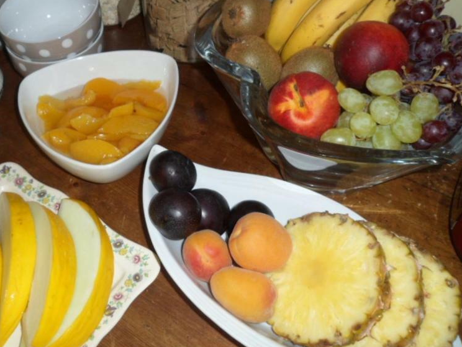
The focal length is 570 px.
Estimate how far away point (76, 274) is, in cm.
49.6
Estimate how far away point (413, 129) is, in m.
0.504
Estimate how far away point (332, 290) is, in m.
0.453
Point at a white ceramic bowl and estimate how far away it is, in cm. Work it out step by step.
Location: (77, 81)
Opposite edges: (25, 127), (177, 74)
Size in the image = √((177 - 25)² + (127 - 74)²) = 161 px
Real size ≈ 18.5 cm
Distance = focal length · real size / size in the image = 570 · 18.5 / 161 = 65.5 cm
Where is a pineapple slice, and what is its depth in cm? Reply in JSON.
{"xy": [329, 282], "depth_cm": 45.8}
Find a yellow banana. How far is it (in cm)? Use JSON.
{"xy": [341, 4], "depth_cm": 58.2}
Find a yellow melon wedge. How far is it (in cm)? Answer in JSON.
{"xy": [84, 283], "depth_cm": 48.8}
